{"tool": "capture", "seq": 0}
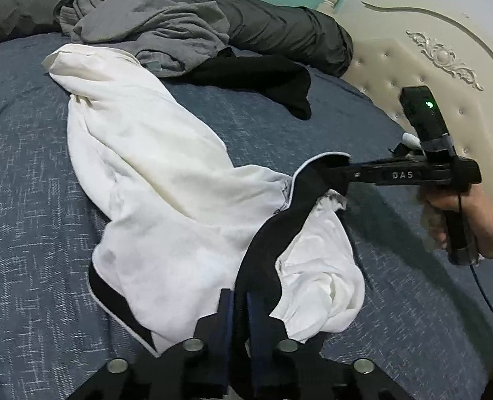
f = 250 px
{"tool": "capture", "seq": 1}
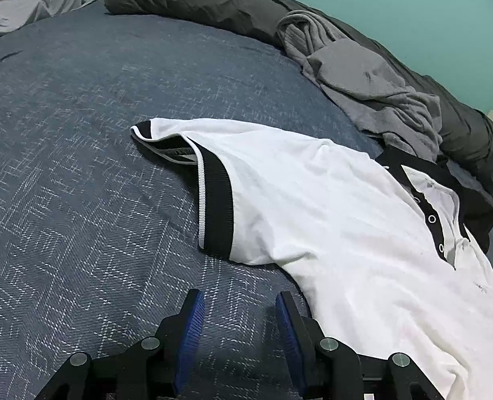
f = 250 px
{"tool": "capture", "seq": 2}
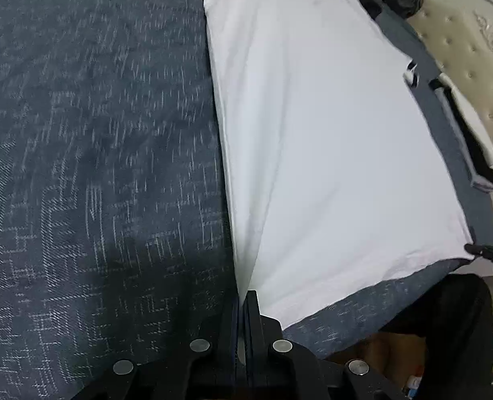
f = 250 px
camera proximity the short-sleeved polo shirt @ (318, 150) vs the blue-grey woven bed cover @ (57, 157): The blue-grey woven bed cover
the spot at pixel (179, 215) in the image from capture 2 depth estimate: 6 inches
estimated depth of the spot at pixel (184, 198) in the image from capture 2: 6 inches
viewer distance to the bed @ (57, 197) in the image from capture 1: 5 inches
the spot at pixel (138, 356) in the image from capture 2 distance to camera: 4 inches
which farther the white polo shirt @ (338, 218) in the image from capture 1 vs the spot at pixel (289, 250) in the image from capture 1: The white polo shirt @ (338, 218) in the image from capture 1
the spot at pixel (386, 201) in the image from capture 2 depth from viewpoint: 9 inches
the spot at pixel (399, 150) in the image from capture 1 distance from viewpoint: 13 inches
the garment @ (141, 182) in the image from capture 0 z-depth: 6 inches
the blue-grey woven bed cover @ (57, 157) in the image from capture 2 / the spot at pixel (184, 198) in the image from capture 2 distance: 3 inches
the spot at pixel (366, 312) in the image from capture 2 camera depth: 7 inches
